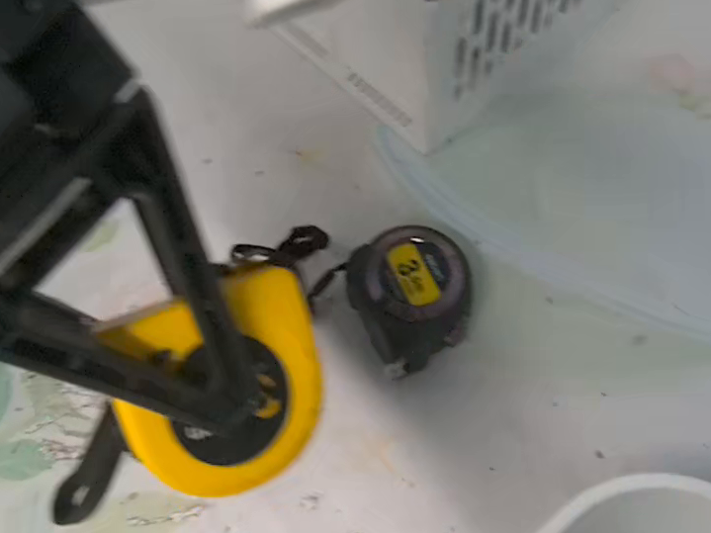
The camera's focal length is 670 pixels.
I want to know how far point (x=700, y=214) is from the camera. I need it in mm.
Depth: 389 millimeters.

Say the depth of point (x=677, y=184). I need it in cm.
Somewhere near 40.1 centimeters.

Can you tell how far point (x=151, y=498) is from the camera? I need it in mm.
Its depth is about 314 millimeters.

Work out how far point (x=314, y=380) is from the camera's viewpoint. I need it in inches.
It's about 7.2 inches away.

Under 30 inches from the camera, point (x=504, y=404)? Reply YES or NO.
YES

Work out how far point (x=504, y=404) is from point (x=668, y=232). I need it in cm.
Approximately 13.3 centimeters.

